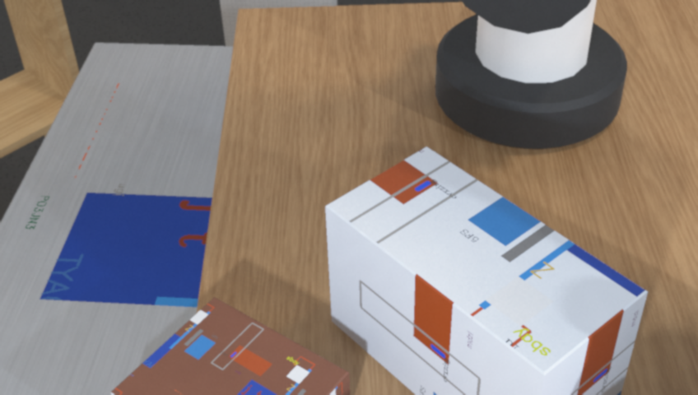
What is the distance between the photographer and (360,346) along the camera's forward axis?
48.5 centimetres

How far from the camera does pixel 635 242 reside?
53.6cm

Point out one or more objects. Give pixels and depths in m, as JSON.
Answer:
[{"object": "box", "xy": [473, 290], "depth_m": 0.401}]

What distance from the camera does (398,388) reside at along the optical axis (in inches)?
18.31

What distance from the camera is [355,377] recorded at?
47.1 centimetres

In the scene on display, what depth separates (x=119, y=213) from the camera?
56.5cm

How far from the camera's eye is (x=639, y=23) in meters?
0.706

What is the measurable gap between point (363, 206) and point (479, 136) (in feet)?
0.597

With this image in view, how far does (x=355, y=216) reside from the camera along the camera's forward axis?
0.437 meters

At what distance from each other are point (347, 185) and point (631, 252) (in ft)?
0.550

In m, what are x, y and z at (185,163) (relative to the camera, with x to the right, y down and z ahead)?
(-0.101, -0.021, 0.599)

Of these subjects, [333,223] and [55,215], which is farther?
[55,215]

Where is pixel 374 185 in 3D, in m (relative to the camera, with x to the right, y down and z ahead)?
(0.012, -0.006, 0.453)

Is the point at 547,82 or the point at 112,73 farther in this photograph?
the point at 112,73

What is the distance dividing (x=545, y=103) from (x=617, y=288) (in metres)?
0.200

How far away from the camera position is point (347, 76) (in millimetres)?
664

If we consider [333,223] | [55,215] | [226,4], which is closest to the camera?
[333,223]

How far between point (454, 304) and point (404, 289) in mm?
32
